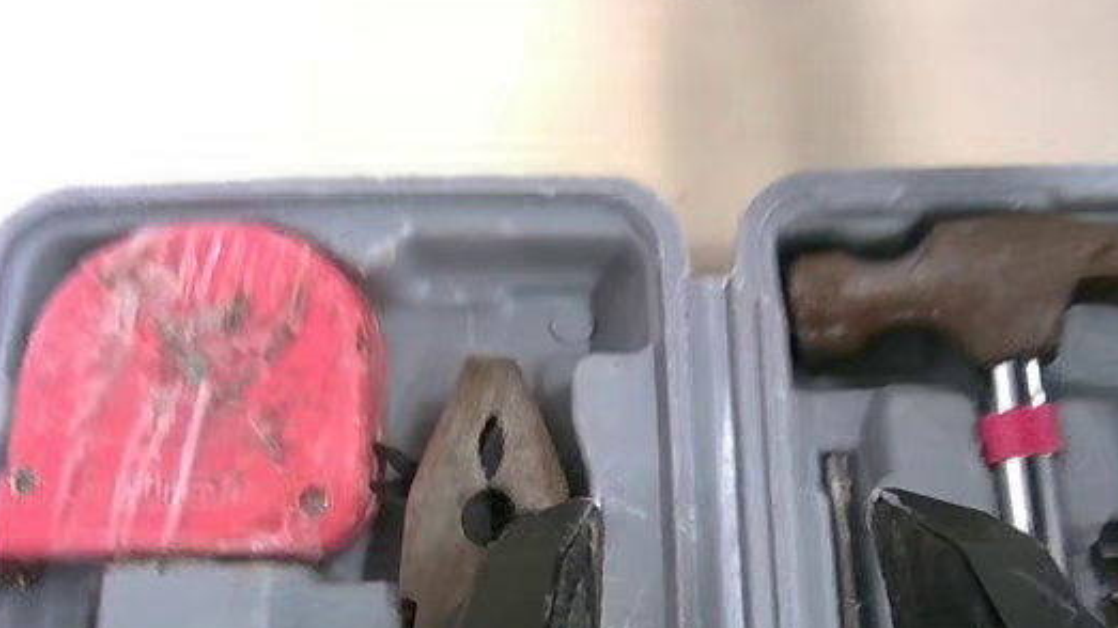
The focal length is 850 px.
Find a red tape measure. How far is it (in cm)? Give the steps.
Location: (180, 394)
Opposite edges: (14, 403), (385, 383)
Size in the image = sqrt((385 - 14)**2 + (403 - 383)**2) = 372 px
True size ~ 5.8 cm
Distance from the camera = focal length * true size / size in the image = 850 * 5.8 / 372 = 13.3 cm
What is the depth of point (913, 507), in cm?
9.1
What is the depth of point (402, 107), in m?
0.170
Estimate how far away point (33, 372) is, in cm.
13.4
